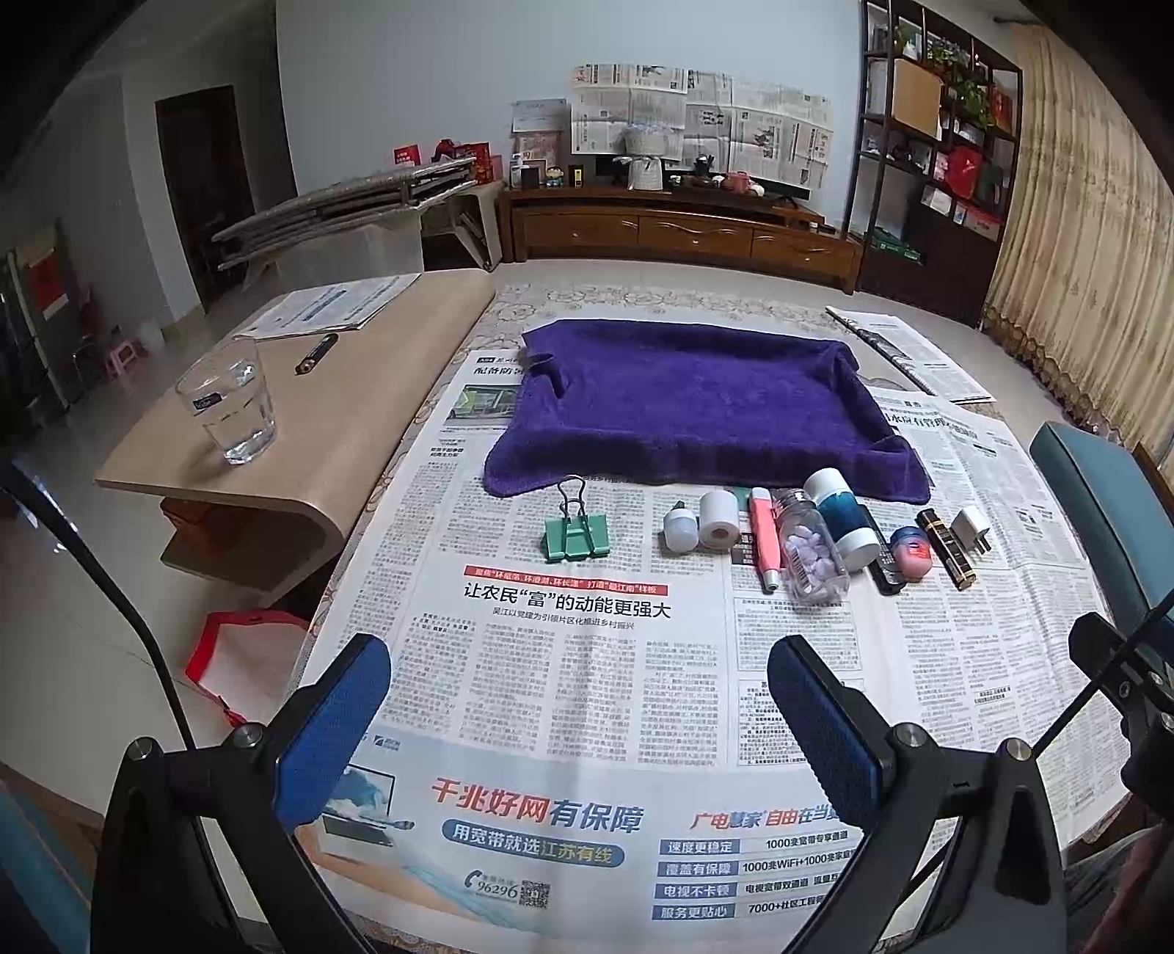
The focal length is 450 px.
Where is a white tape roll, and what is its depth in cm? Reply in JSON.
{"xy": [719, 505], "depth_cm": 29.7}
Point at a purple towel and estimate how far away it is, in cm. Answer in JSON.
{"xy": [646, 402], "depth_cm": 41.4}
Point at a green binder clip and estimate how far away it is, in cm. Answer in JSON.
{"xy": [572, 538], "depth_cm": 29.9}
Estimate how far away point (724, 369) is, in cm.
45.9
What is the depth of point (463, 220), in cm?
179.9
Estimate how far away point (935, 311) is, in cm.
185.6
